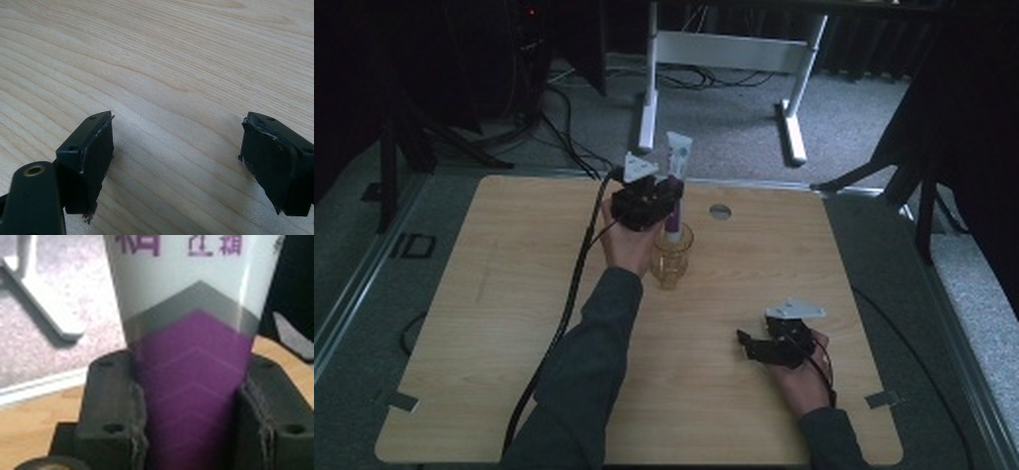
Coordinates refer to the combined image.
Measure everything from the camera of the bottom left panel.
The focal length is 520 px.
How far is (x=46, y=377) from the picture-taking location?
4.471ft

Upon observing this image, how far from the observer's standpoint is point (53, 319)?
5.044 ft

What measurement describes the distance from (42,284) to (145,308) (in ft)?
5.474

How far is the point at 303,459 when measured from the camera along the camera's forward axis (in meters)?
0.078

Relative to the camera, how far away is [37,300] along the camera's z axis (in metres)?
1.603

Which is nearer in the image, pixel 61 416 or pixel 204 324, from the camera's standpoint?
pixel 204 324

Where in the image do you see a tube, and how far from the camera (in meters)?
(197, 308), 0.085 meters

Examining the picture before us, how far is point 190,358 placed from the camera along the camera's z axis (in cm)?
8.8

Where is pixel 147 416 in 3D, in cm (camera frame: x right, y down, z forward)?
(-0.2, 1.1, 9.2)

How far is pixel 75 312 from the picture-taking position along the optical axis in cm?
165.8

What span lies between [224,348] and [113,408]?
2.1 cm

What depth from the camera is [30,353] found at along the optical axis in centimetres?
144.1

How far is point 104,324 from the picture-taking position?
163.0 cm

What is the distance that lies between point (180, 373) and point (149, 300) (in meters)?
0.013

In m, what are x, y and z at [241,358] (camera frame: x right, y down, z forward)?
(0.014, 0.001, 0.089)
